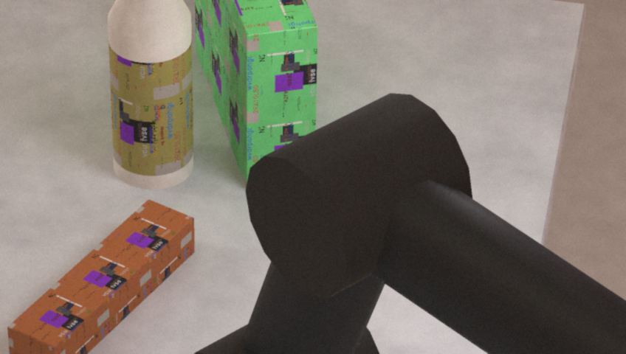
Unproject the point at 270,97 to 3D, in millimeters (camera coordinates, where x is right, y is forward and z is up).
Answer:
(-36, 2134, 67)

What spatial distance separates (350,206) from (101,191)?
0.65 metres

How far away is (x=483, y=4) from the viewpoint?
242.4cm

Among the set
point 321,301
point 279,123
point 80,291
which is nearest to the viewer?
point 321,301

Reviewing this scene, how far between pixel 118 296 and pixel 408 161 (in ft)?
1.63

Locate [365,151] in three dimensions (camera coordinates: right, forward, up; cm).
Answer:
(3.3, 159.1, 1.6)

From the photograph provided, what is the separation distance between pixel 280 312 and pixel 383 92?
0.64m

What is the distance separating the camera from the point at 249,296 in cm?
207.8

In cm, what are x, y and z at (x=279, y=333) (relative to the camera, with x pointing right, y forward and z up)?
(-2.3, 170.8, -10.6)

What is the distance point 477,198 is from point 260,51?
238 mm

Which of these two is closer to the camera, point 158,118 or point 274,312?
point 274,312

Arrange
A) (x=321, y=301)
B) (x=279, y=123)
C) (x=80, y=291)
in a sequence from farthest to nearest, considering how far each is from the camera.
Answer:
(x=279, y=123) > (x=80, y=291) > (x=321, y=301)

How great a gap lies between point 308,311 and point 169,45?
1.589ft

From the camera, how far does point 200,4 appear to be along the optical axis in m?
2.29

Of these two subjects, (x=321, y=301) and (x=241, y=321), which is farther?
(x=241, y=321)

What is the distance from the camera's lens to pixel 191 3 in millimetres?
2418

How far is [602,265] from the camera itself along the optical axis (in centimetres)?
307.0

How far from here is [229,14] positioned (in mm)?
2154

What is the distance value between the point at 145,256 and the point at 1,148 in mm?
240

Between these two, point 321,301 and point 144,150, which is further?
point 144,150

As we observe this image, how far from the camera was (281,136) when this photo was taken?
2162 millimetres

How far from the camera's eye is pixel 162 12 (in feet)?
6.86

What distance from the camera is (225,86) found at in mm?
2224
